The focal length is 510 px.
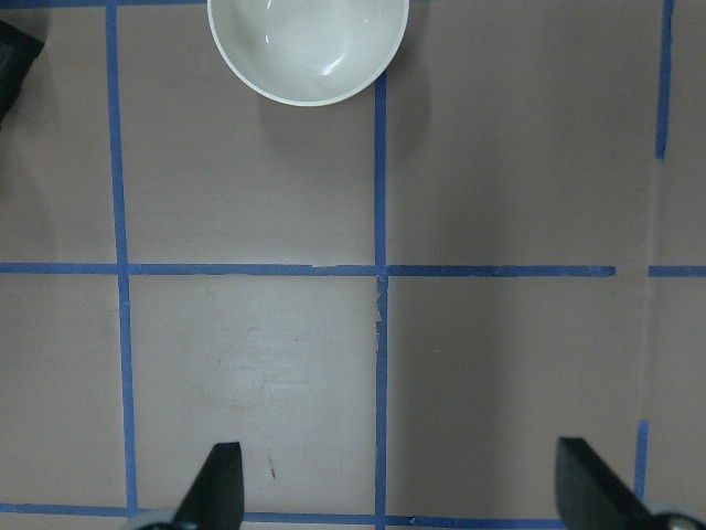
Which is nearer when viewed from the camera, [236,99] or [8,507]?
[236,99]

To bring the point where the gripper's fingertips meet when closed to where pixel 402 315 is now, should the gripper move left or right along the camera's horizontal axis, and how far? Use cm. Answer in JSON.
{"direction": "right", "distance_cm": 3.0}

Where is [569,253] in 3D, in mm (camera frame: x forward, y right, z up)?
(456, 191, 12)

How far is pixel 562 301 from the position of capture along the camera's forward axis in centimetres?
46.1

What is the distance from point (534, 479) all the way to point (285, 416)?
0.790ft

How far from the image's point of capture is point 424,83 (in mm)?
447

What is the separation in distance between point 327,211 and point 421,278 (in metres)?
0.105

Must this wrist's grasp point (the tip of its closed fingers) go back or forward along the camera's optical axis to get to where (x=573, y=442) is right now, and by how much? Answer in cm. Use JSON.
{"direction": "back", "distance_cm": 2.1}

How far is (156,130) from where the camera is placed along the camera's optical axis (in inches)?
18.11

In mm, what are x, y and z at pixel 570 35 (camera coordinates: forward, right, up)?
(437, 184, 198)

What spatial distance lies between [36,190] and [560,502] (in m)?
0.498

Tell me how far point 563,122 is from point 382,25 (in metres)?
0.176

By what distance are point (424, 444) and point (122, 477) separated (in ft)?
0.958

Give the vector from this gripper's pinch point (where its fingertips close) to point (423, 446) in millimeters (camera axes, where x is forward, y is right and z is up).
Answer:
(319, 50, -111)

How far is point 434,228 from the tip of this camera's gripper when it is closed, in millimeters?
318

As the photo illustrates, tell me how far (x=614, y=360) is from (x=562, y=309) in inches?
2.66

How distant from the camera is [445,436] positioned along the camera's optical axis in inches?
18.80

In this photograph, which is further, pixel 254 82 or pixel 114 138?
pixel 114 138

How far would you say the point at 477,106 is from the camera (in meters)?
0.447

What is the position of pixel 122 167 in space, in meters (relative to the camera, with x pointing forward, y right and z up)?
(0.464, -0.211, 0.091)

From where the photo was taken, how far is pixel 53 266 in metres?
0.475

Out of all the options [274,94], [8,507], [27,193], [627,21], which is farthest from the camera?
[8,507]

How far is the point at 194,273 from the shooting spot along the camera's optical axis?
18.55 inches

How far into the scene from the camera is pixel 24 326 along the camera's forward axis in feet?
1.584

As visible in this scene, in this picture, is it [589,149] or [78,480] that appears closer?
[589,149]

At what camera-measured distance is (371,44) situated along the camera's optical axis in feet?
1.409

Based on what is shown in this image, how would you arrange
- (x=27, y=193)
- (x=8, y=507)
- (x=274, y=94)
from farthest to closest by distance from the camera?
(x=8, y=507) > (x=27, y=193) > (x=274, y=94)
